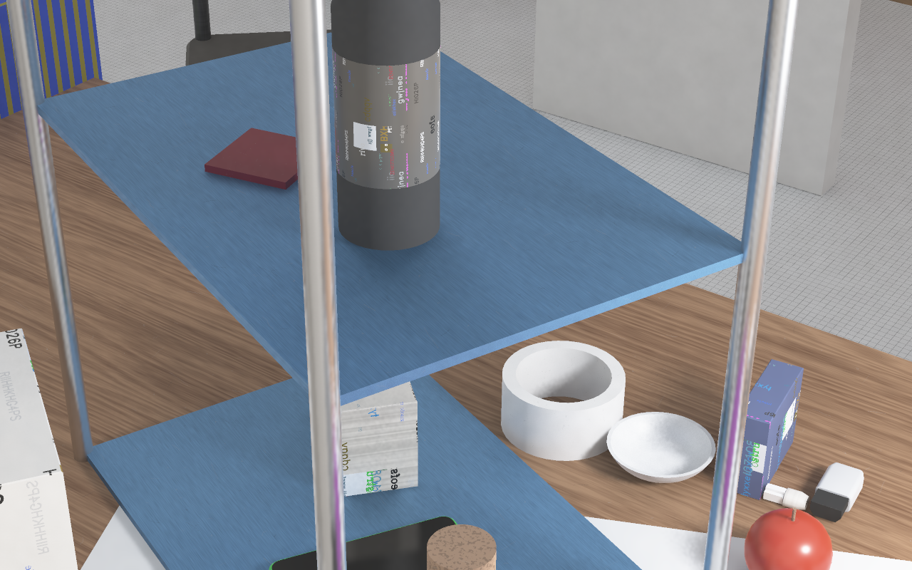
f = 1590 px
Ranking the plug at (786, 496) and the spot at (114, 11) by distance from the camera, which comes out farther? spot at (114, 11)
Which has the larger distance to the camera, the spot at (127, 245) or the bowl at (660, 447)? spot at (127, 245)
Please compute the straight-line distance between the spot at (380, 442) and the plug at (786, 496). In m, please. 0.31
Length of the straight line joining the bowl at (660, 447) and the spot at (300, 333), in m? 0.49
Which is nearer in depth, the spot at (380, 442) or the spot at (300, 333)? spot at (300, 333)
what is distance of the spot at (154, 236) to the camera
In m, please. 1.54
